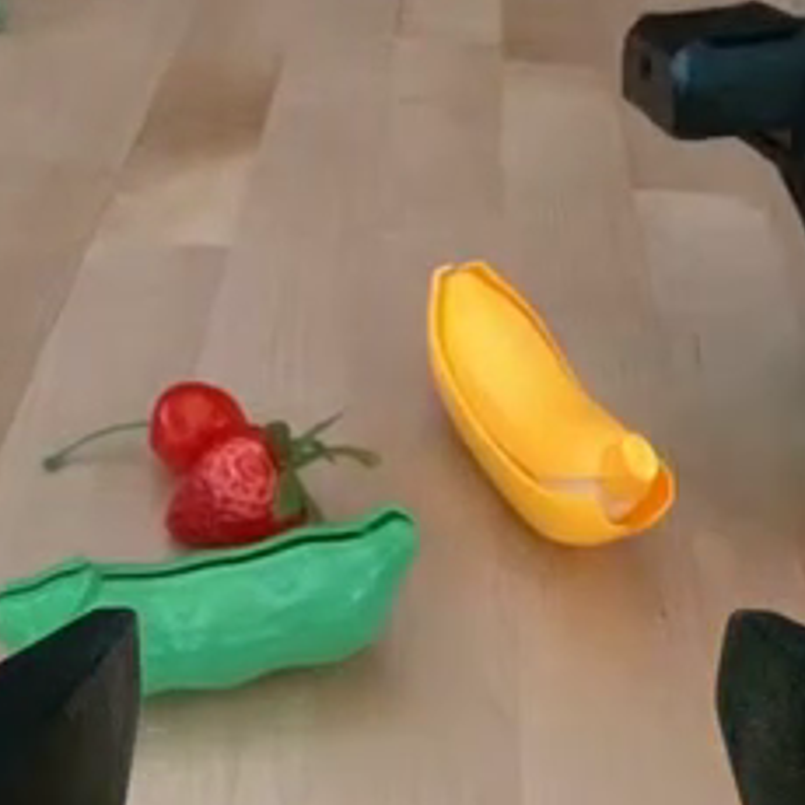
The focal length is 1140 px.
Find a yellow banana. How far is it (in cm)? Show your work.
Pixel: (544, 407)
Edges: (474, 458), (575, 371)
Apparent span = √((575 − 474)² + (458 − 371)²) = 133 px
Physical span ≈ 3.3 cm
Depth = focal length × physical span ÷ apparent span = 1140 × 3.3 ÷ 133 = 28.3 cm
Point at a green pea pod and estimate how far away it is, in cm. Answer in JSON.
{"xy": [215, 607], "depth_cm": 23.7}
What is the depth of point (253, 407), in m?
0.321
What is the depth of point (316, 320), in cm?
35.1
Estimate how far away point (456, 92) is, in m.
0.462
